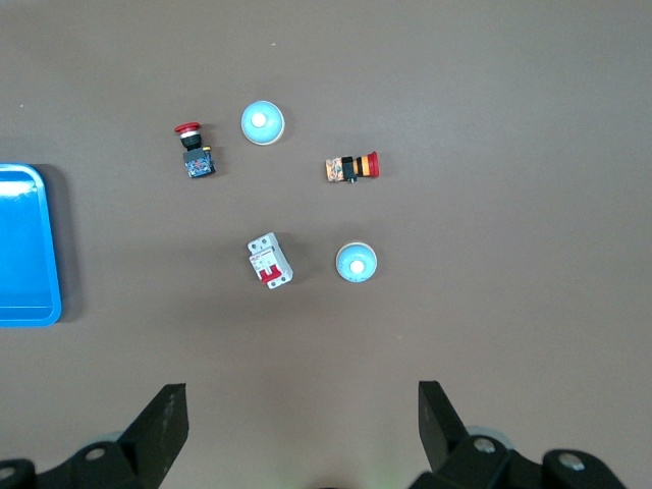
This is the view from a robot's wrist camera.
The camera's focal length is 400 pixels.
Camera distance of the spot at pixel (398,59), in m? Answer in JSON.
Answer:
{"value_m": 0.574}
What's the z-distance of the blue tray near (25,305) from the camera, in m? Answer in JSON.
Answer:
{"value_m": 0.665}
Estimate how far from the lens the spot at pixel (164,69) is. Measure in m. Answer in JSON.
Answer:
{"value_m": 0.590}
